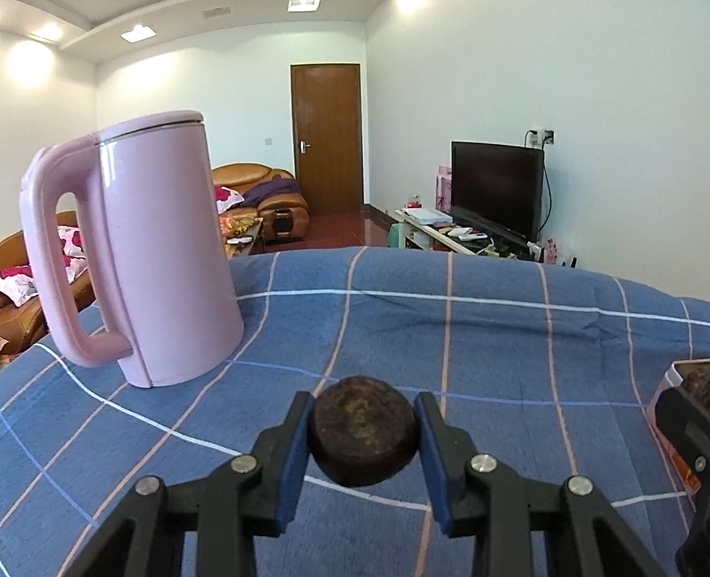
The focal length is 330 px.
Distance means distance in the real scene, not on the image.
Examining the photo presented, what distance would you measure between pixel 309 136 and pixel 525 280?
4.133 m

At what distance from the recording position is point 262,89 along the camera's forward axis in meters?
3.463

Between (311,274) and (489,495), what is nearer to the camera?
(489,495)

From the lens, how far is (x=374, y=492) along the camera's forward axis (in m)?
0.154

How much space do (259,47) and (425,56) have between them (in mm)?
2302

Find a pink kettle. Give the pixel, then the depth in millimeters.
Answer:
(156, 252), 210 millimeters

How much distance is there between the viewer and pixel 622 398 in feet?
0.630

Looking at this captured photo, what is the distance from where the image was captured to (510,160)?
4.611 ft

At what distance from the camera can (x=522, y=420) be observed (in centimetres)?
19.3

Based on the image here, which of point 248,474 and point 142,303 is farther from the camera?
point 142,303

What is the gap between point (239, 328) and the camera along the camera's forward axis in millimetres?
304

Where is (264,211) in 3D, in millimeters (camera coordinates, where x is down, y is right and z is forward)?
(-750, -866, 3030)

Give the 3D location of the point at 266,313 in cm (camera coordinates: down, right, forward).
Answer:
(2.4, -9.0, 32.7)

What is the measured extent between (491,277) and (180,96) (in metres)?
4.417

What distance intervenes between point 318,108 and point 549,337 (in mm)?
4258

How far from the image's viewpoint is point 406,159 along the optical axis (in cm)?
297.2

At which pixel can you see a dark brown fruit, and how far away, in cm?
(363, 437), 9.3 cm

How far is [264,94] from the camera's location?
349.4 centimetres

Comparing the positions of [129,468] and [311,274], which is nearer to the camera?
[129,468]
